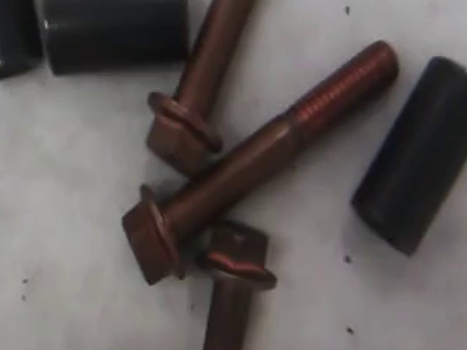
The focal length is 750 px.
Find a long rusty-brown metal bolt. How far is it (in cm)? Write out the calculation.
Position in the image: (156, 226)
Edges: (136, 256), (340, 68)
Size in pixels = √((340 − 136)² + (256 − 68)²) = 277 px
Physical size ≈ 5.8 cm
Distance from the camera = focal length × physical size / size in pixels = 750 × 5.8 / 277 = 15.7 cm
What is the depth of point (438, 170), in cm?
15.2
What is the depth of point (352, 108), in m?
0.157
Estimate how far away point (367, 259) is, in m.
0.167
